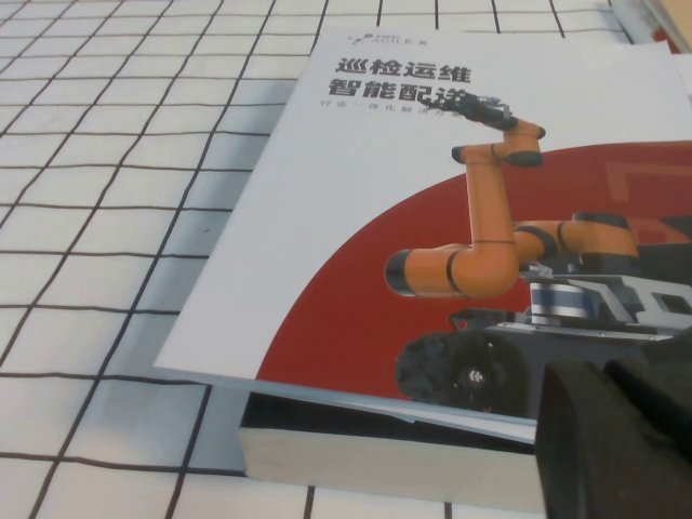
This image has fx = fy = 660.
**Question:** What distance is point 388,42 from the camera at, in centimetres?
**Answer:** 39.0

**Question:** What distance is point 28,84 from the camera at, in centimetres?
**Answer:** 49.0

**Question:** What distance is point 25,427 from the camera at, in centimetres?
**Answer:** 26.8

